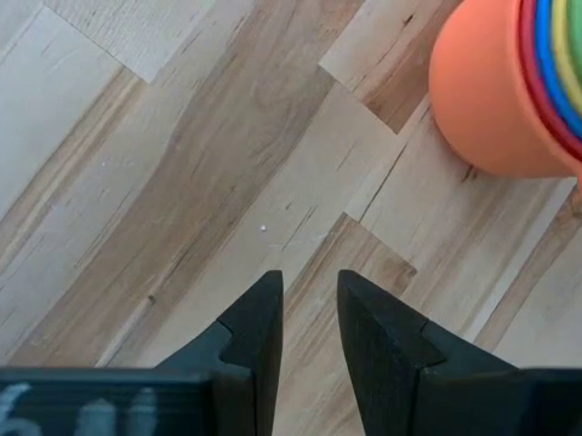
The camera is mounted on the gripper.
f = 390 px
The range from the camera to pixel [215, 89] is 14.6 centimetres.
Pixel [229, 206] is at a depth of 15.0 centimetres.
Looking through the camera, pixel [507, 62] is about 11.6 centimetres away.
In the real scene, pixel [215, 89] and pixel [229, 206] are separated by 4.4 centimetres, point to point.
